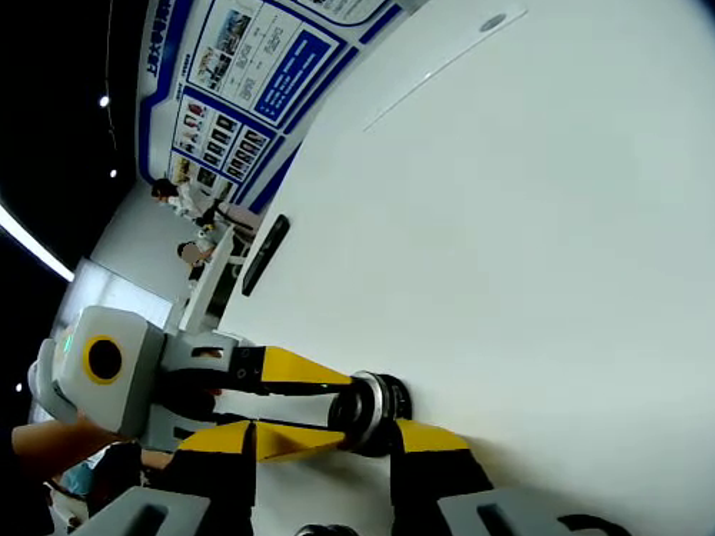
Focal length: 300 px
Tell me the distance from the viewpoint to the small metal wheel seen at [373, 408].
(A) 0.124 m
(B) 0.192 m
A
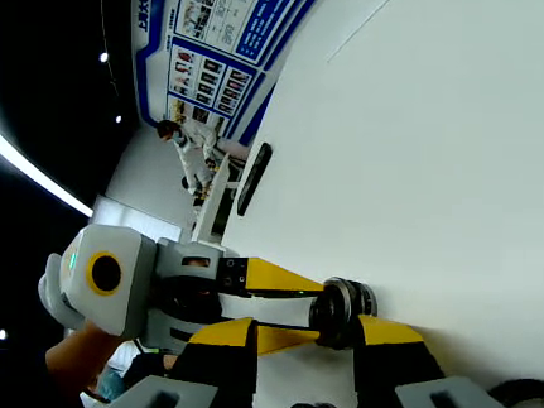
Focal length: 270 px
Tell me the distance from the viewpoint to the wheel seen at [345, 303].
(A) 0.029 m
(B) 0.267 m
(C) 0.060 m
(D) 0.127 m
D
